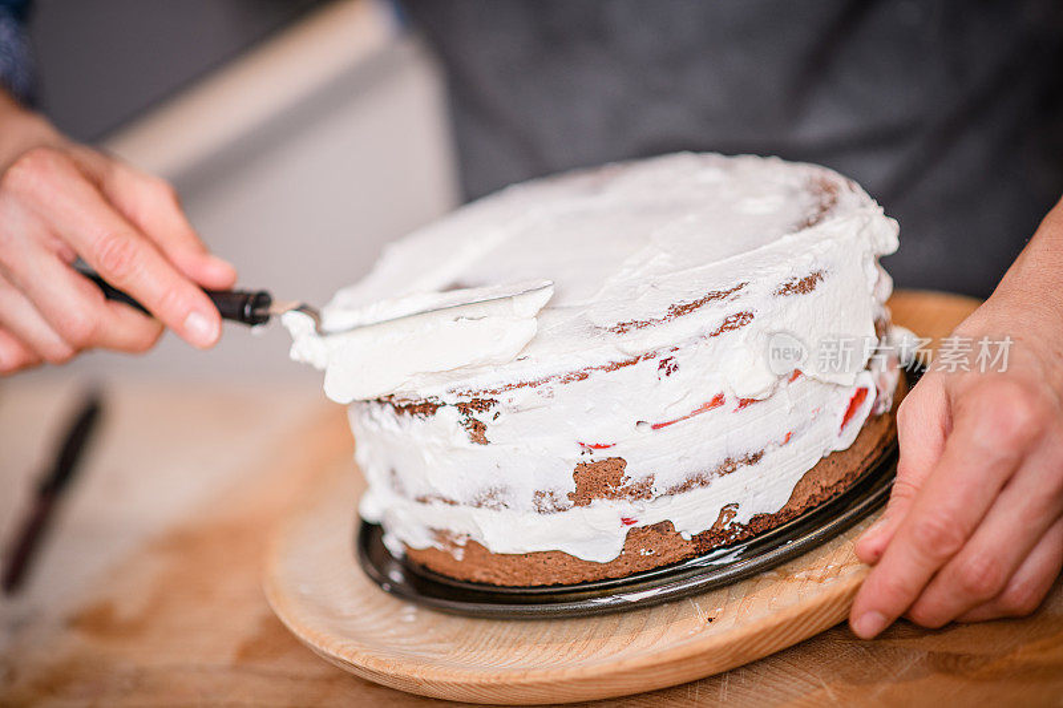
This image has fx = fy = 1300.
**Can I get the width of the cake? Round it.**
approx. 9 inches

**The metal icing spatula at (270, 308) and the cake: which is further from the camera?**
the metal icing spatula

